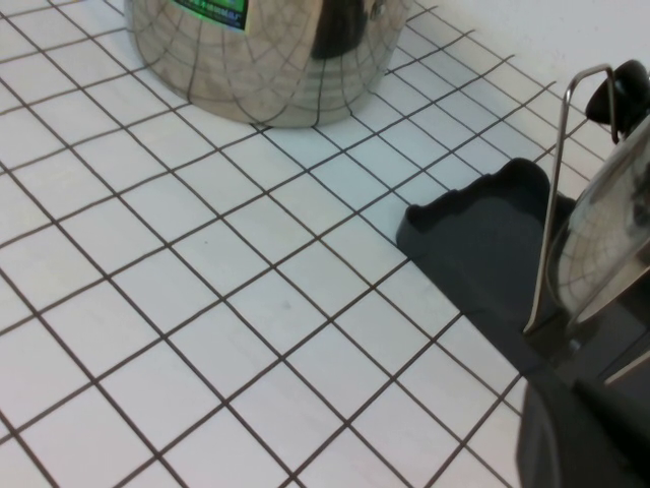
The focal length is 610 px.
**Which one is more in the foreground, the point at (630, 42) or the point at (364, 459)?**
point at (364, 459)

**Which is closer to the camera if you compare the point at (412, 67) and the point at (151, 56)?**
point at (151, 56)

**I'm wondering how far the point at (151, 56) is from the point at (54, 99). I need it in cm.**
7.4

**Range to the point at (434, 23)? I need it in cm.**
61.9

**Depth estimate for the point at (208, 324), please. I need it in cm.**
33.5

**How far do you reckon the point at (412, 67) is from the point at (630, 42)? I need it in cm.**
19.2

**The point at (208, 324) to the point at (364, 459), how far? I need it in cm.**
10.8

